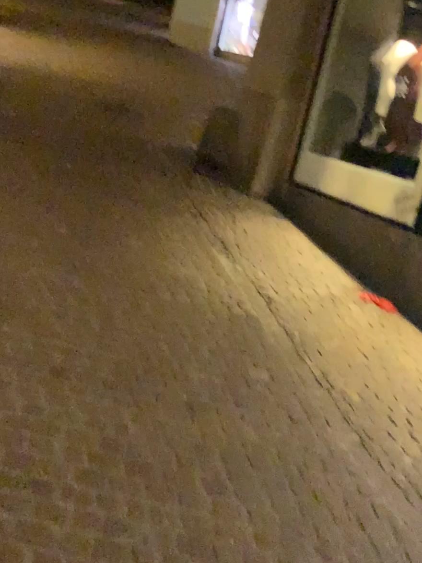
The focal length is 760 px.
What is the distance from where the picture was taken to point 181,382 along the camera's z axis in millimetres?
3122

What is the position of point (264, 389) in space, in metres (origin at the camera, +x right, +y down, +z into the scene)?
(0.23, 0.47, 3.29)

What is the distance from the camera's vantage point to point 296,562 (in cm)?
221

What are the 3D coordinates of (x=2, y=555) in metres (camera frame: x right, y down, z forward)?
(-0.52, 0.68, 1.84)

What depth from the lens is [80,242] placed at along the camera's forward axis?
4.37 metres

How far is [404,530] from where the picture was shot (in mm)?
2558

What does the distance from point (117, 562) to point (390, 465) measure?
4.54ft

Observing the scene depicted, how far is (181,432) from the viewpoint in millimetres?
2733

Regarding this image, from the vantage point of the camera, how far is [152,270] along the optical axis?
14.1 feet

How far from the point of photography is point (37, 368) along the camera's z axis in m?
2.84

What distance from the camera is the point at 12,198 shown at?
4.69m

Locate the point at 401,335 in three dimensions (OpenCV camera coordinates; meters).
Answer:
(1.10, 0.31, 4.43)

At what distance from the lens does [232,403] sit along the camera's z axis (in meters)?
3.08
